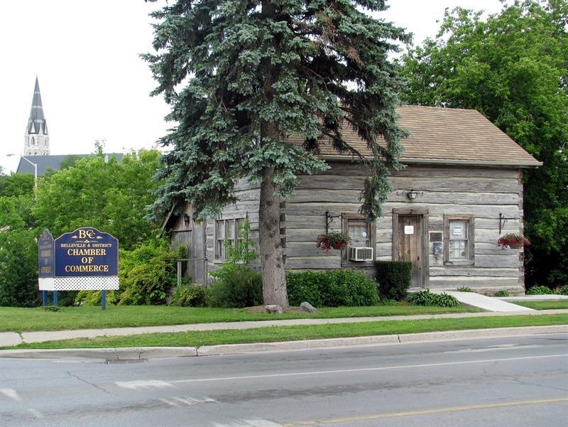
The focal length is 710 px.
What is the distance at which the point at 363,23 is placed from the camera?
16797 millimetres

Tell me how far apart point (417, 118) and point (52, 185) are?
21807mm

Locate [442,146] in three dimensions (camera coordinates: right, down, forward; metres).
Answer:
(5.14, -2.18, 22.98)

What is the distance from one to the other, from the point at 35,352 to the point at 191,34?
8.60 metres

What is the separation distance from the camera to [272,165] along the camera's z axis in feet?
52.6

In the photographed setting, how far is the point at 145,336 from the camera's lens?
13344mm

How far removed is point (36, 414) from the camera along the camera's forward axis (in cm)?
745

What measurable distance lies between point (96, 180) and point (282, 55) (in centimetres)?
2240

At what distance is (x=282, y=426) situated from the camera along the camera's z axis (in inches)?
272

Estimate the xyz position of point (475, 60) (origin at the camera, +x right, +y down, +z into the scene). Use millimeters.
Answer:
(8311, -6661, 30828)

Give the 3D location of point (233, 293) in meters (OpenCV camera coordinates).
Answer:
(-1.35, 2.15, 19.20)

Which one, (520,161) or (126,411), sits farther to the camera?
(520,161)

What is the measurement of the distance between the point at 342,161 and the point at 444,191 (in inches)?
147

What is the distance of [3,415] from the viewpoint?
7395 millimetres

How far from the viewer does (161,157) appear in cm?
1822

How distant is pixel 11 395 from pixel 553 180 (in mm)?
24166

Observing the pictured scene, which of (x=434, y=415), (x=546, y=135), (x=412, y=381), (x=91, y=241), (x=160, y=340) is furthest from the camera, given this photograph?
(x=546, y=135)

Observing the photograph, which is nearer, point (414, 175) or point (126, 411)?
point (126, 411)

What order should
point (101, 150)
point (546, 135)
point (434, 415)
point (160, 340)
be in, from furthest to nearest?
point (101, 150) > point (546, 135) > point (160, 340) > point (434, 415)

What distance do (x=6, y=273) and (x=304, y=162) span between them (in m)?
24.3

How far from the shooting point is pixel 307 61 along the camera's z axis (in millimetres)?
17531

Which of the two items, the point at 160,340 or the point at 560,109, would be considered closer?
the point at 160,340

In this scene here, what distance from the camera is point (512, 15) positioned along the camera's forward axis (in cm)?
3244
